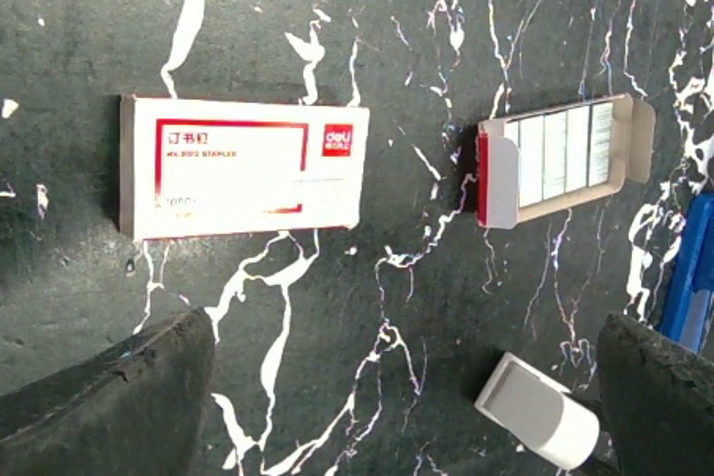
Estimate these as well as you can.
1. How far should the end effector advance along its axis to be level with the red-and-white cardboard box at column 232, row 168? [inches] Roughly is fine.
It's 2 in.
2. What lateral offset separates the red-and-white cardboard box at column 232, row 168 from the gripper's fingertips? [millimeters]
47 mm to the left, roughly.
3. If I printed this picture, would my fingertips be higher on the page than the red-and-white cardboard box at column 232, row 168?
No.
